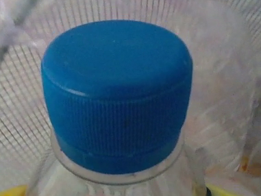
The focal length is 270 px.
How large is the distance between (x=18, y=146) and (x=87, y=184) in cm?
9.3

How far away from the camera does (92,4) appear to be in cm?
12.9

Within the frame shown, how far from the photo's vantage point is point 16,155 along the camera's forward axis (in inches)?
5.58

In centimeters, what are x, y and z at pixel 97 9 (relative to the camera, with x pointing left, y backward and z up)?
(1.6, -13.2, 4.4)

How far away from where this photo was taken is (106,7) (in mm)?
132

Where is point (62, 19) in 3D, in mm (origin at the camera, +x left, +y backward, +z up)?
(33, -128, 38)

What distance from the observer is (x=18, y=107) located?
0.457 ft

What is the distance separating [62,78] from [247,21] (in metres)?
0.142

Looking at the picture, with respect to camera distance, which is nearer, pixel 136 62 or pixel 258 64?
pixel 136 62

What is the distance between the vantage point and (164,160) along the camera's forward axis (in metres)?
0.069

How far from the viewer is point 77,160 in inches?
2.54

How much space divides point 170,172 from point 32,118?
0.101 metres

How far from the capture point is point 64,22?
130mm

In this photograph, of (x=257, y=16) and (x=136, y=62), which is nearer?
(x=136, y=62)

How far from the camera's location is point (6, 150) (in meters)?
0.137

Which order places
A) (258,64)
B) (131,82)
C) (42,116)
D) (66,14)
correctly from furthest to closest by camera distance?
(258,64) → (42,116) → (66,14) → (131,82)

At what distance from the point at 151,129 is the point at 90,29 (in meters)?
0.032
